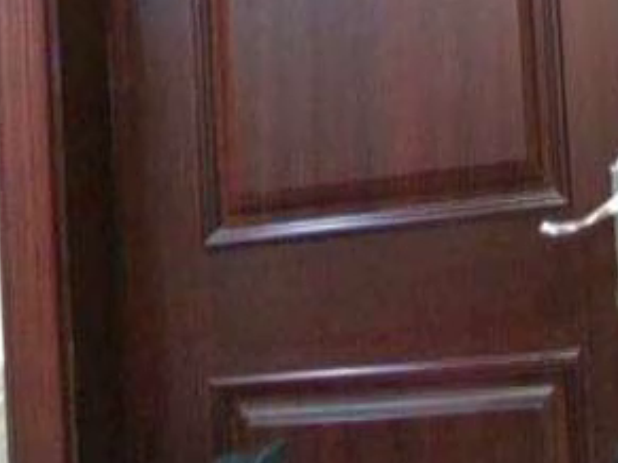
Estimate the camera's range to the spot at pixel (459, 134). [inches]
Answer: 30.9 inches.
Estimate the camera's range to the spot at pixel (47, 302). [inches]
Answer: 31.7 inches.
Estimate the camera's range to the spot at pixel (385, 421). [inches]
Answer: 31.5 inches.
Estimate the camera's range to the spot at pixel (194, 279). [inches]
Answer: 34.6 inches.
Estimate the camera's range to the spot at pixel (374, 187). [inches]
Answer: 32.0 inches.
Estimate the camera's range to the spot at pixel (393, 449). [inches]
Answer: 31.4 inches.
